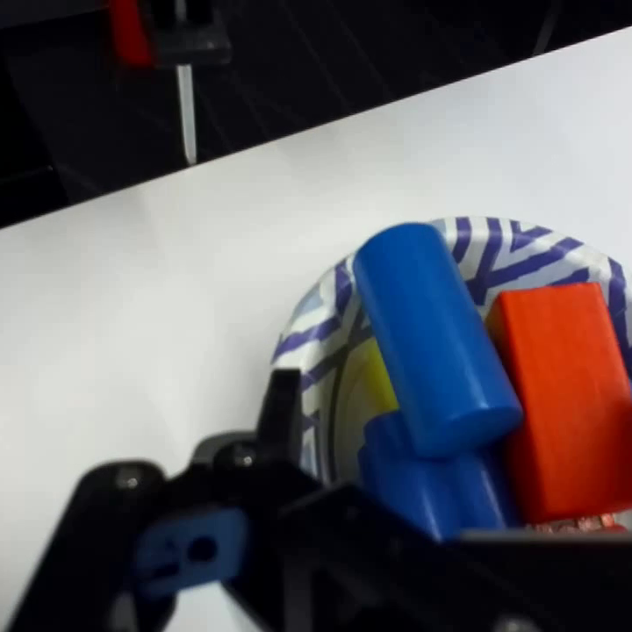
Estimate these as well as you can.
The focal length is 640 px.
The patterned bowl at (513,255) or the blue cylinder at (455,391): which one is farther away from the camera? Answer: Probably the patterned bowl.
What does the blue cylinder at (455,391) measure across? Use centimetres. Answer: Something like 2.9 centimetres.
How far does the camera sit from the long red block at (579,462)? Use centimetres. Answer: That's 16.1 centimetres.
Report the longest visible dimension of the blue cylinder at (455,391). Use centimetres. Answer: close to 6.8 centimetres
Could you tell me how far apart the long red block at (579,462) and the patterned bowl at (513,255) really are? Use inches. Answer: Just about 3.4 inches.
